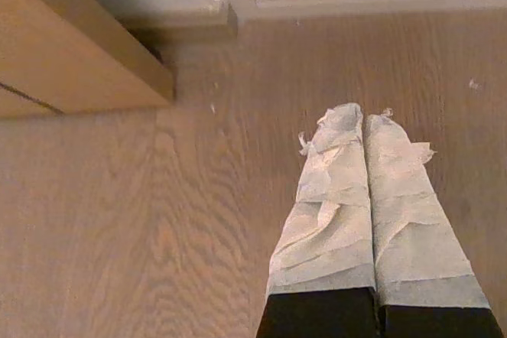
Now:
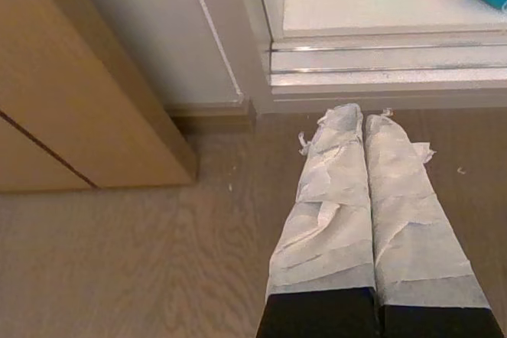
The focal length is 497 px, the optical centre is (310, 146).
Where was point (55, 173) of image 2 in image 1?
[9, 102]
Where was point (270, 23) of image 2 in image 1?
out of view
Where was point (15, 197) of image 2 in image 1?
out of view
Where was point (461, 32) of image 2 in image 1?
out of view
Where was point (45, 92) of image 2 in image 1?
out of view
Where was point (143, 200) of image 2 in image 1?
[116, 125]
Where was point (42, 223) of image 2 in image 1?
[7, 153]
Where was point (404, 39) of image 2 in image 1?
out of view
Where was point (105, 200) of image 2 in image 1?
[74, 126]
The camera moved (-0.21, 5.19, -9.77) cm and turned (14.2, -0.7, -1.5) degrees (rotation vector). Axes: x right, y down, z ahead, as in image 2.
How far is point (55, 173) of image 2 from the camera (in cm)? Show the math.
Match in image 1: (9, 102)
Lens distortion: small
With the camera's turn undone = (9, 102) rotated by (-14.2, 0.7, 1.5) degrees = (15, 218)
Shift in y = 218 - 173 = 45 px
Pixels from centre = 218 - 146 = 72 px
Depth = (focal length * move down - pixels from centre * move ahead) / shift = (497 * 5.19 - 72 * (-9.77)) / 45 = (2579.43 - (-703.44)) / 45 = 3282.87 / 45 = 73.0 cm
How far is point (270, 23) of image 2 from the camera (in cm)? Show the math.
Match in image 1: out of view, so can't triangulate
Depth by eye ~ 81.0 cm
